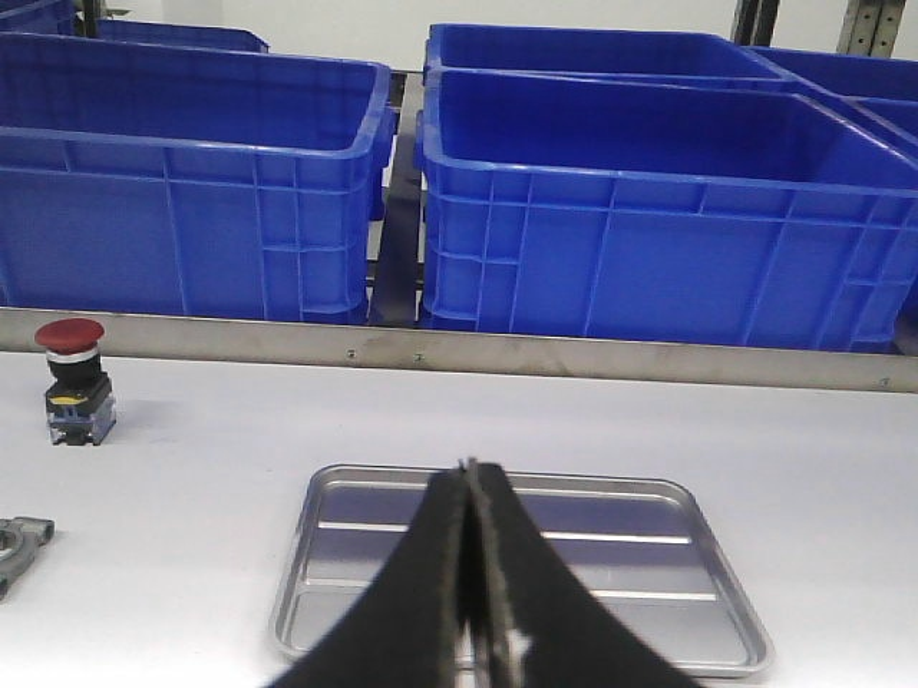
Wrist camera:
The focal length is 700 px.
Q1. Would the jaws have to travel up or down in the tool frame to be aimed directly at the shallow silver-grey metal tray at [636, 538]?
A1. down

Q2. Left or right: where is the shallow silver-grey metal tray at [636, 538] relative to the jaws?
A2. right

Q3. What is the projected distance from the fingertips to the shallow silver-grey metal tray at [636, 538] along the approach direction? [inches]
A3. 9.9 in

